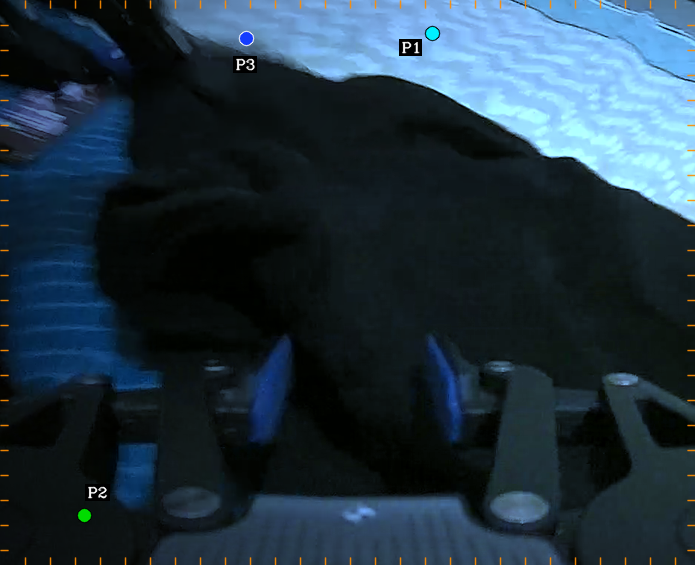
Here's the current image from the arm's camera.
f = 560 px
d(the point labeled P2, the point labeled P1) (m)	0.494
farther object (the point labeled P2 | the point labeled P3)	point labeled P3
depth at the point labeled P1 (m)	0.466
